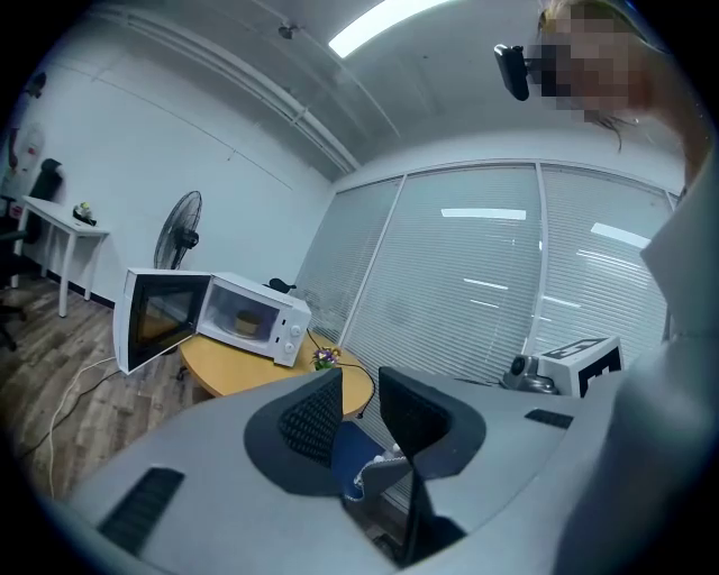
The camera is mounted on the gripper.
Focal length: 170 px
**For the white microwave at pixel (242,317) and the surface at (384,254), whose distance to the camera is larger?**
surface at (384,254)

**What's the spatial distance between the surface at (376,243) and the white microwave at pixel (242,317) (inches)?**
43.3

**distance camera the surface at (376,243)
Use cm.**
138.4

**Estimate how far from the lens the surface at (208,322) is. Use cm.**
54.6

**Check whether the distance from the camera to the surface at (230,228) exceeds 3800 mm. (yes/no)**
No

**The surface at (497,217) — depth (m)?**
0.821

